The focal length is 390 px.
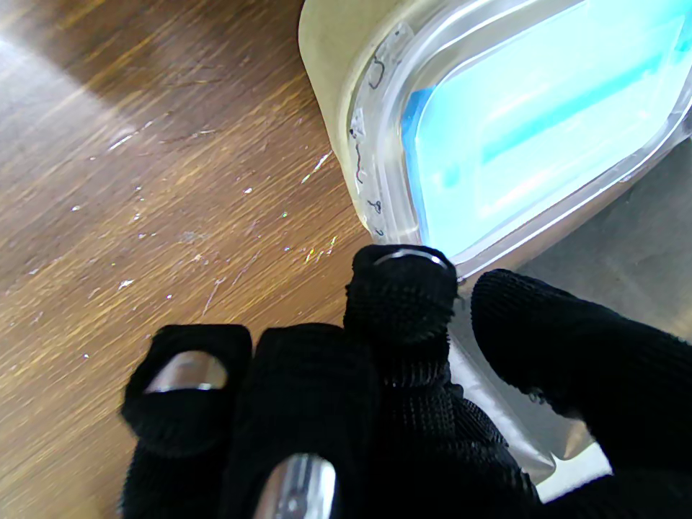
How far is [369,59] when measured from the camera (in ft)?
0.296

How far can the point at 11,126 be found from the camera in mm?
111

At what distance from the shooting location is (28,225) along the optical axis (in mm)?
136

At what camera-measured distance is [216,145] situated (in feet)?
0.494

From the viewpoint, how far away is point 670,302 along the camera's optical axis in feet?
1.358

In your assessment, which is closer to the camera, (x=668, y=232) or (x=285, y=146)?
(x=285, y=146)

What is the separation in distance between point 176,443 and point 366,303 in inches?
1.44

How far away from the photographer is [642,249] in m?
0.443

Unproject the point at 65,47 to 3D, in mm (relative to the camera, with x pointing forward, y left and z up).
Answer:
(103, 74, 56)

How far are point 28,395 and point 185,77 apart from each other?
19.4 centimetres

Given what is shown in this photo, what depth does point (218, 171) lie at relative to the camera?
16.1 cm

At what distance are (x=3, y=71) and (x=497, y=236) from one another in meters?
0.163

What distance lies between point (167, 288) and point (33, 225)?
7.2cm

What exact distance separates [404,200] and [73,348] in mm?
186

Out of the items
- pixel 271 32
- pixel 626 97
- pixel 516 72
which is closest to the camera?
pixel 516 72

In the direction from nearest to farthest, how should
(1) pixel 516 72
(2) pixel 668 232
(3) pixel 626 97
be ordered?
(1) pixel 516 72 → (3) pixel 626 97 → (2) pixel 668 232

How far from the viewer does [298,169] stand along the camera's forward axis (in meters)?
0.184

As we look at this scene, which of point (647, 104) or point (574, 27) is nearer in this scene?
point (574, 27)

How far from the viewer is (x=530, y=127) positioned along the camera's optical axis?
0.134 metres

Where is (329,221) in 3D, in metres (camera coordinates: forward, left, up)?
(0.231, 0.010, 0.022)

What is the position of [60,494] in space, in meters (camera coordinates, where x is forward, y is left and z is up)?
(0.338, 0.243, -0.200)

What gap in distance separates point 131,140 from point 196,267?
82 millimetres

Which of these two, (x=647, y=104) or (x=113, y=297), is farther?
(x=113, y=297)
